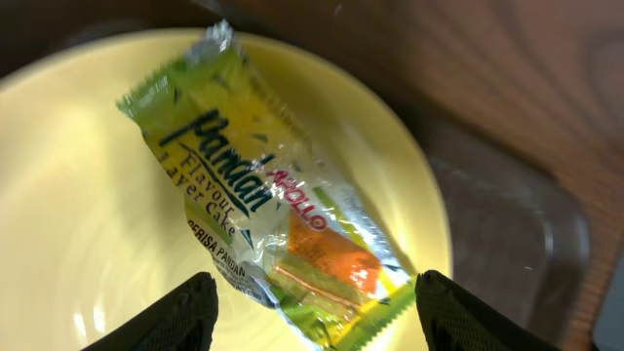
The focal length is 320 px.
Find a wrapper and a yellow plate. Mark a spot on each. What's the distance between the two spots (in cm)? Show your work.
Wrapper: pixel (291, 238), depth ≈ 12.0 cm
Yellow plate: pixel (100, 249), depth ≈ 11.0 cm
Offset across the image ≈ 6.6 cm
Depth offset = 12.0 - 11.0 = 1.0 cm
Distance = √(offset across the image² + depth offset²) = √(6.6² + 1.0²) = 6.7 cm
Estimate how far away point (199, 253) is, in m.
0.123
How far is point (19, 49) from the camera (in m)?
0.100
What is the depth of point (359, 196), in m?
0.128
